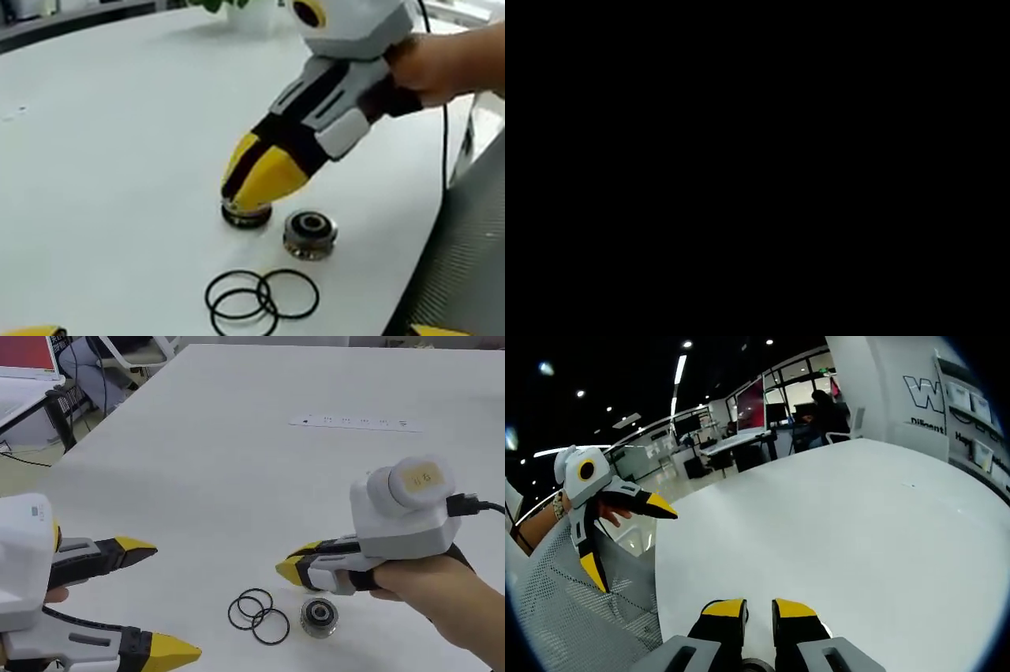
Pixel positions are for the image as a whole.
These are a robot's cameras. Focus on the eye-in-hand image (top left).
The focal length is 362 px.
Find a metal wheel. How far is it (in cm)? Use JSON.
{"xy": [309, 232], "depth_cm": 26.2}
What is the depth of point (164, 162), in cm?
37.7
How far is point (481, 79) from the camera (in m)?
0.242
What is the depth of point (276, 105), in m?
0.268
